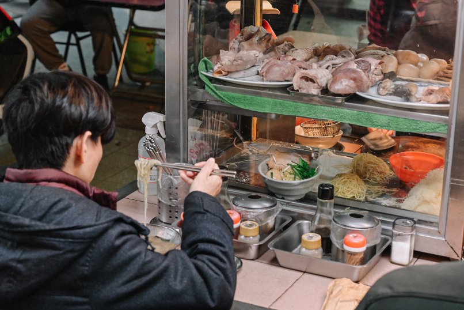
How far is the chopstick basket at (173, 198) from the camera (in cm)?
285.2
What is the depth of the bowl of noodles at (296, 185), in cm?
285.1
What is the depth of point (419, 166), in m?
2.797
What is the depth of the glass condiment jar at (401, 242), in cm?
266.3
